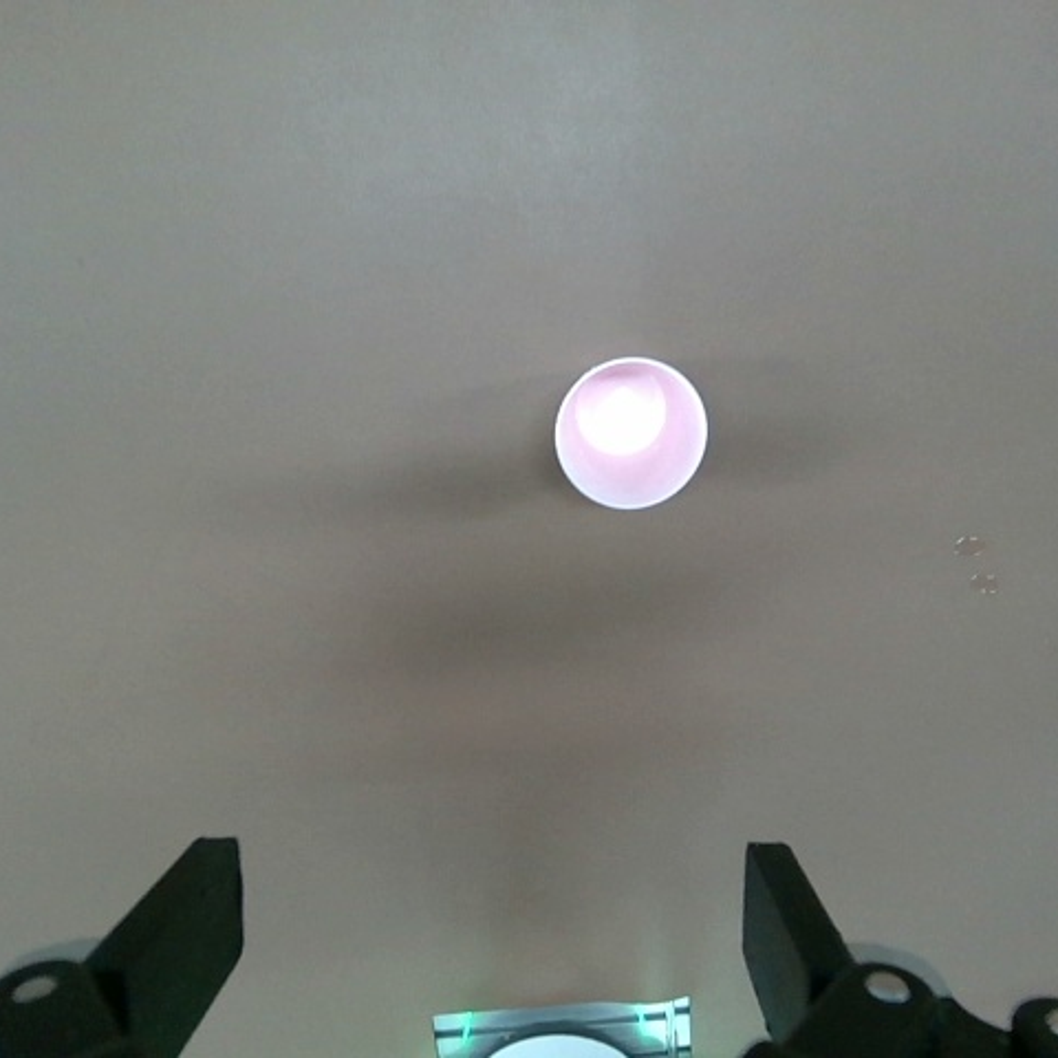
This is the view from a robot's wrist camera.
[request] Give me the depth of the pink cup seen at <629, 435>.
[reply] 0.51 metres.
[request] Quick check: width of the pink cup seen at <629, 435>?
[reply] 0.09 metres.
